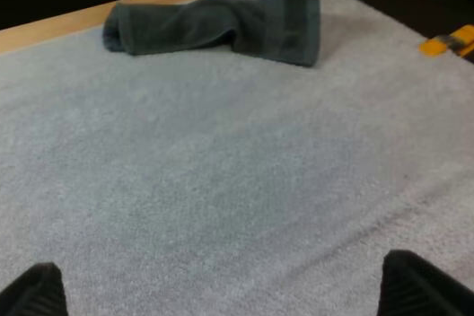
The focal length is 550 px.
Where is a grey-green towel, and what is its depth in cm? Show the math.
Position in the image: (274, 26)
Endpoints: (110, 12), (319, 20)
Size in the image = √((319 − 110)² + (20 − 12)²) = 209 px
Physical size ≈ 26.3 cm
Distance from the camera = focal length × physical size ÷ size in the image = 550 × 26.3 ÷ 209 = 69.2 cm
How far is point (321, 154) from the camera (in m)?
0.55
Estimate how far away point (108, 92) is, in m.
0.61
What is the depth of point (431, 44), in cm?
72.4
